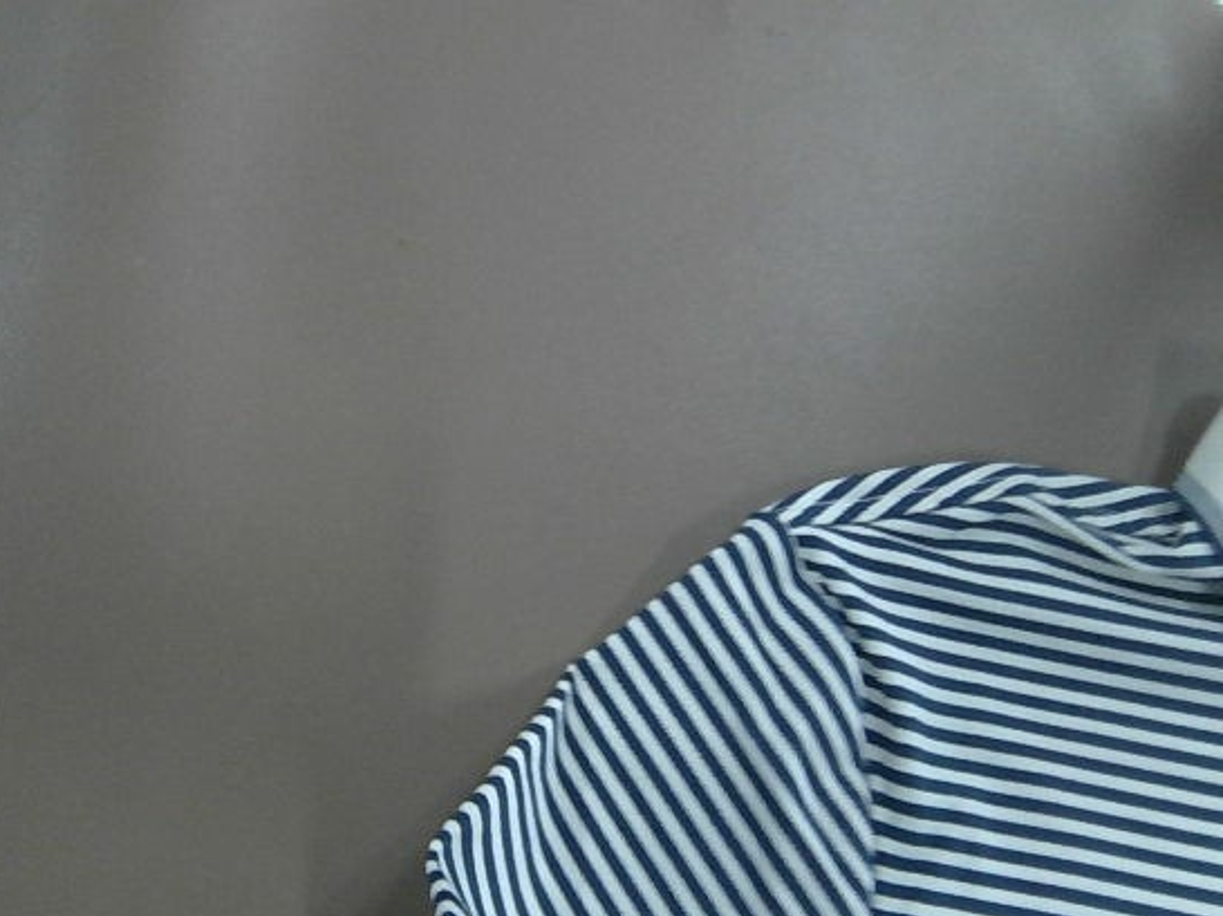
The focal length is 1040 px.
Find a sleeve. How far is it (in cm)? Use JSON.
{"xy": [648, 879], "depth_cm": 23.1}
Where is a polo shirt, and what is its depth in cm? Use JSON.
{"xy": [872, 807], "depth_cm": 24.0}
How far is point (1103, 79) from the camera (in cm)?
30.4
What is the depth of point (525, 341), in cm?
26.5
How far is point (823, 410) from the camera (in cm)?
26.9
